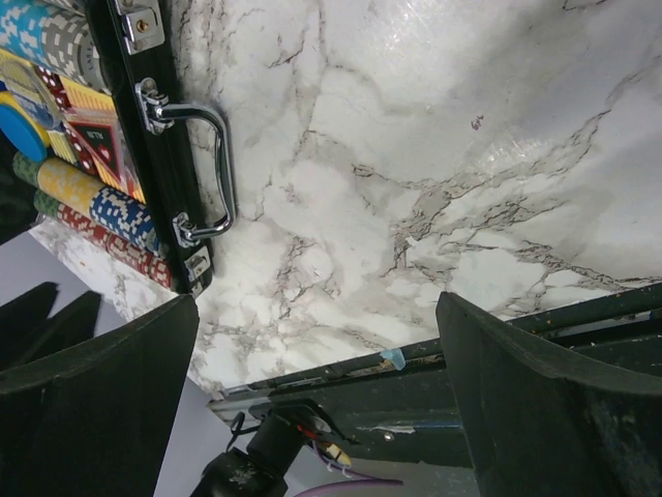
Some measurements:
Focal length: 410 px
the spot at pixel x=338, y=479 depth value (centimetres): 62.4
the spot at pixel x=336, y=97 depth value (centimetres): 20.4
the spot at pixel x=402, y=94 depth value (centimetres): 18.5
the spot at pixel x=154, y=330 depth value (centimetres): 11.5
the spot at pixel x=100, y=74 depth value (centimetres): 21.6
